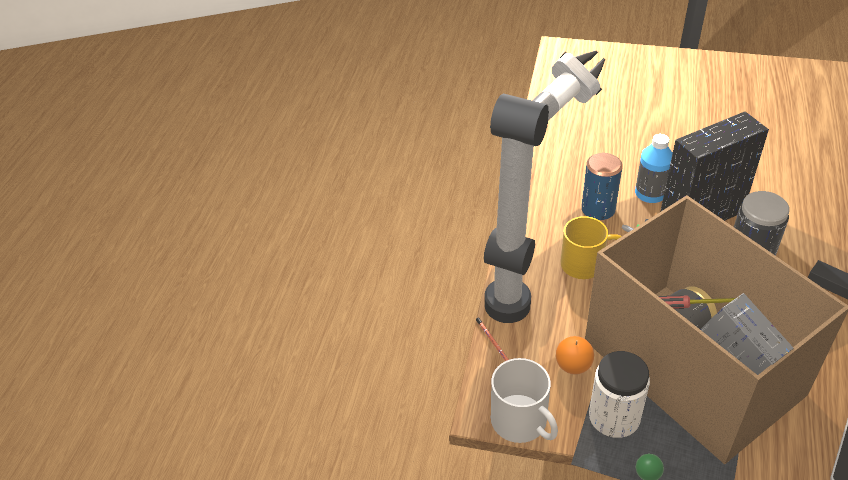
What distance is the screwdriver seen at (686, 301) from the camera at? Report lengths in m. Round it. Answer in a sentence.
It's 1.4 m away.
Tell me the distance between the jar seen at (763, 219) and the bottle seen at (654, 170). Report lengths in m. Round it. Answer in a sentence.
I get 0.2 m.
Is the point at (324, 94) more remote from the camera than the point at (121, 316)? Write 1 for yes and 0 for no.
1
camera to the bottle seen at (654, 170) distance pls
Report lengths in m. Round it. Answer in a sentence.
It's roughly 1.7 m from the lens.
